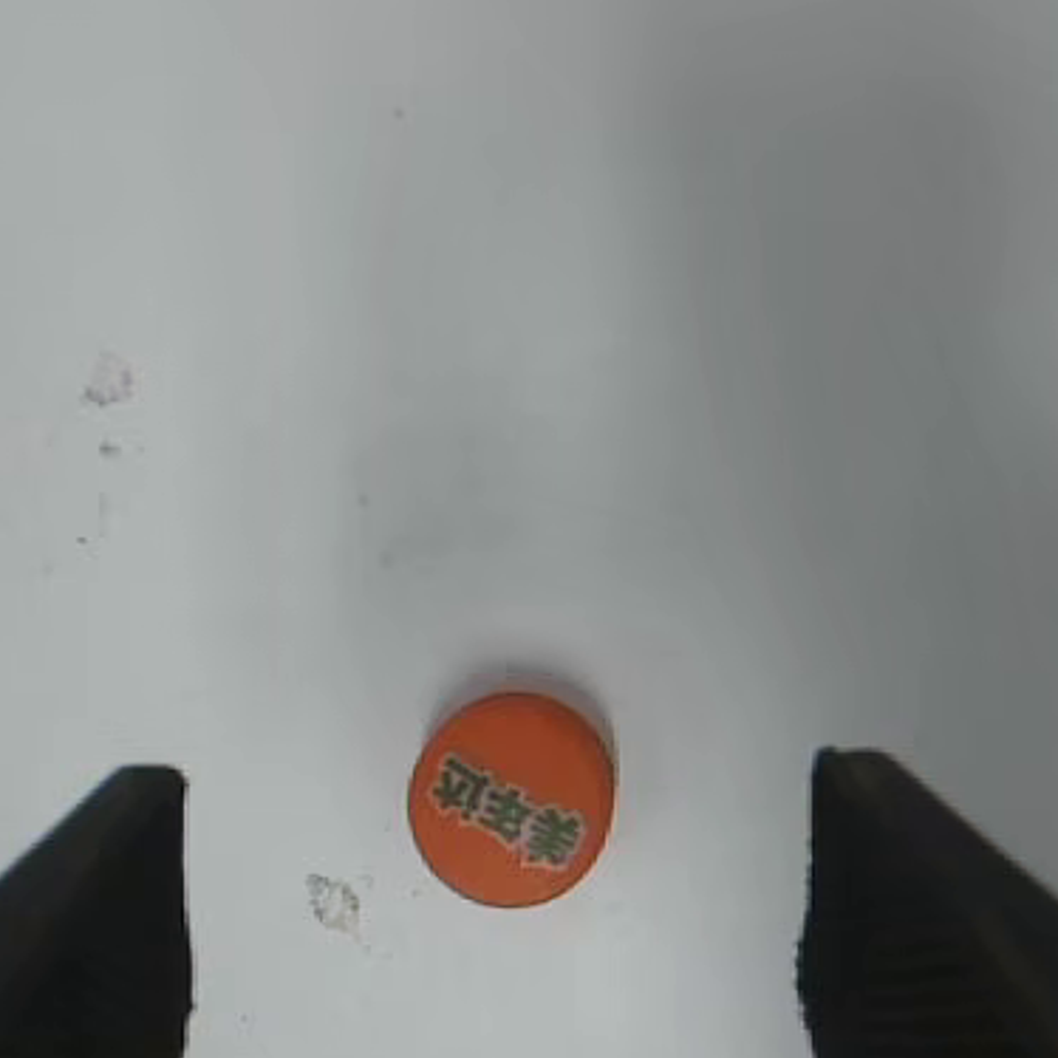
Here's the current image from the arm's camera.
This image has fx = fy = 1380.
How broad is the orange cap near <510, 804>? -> Roughly 2.8 cm
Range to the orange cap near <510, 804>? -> Roughly 18.7 cm
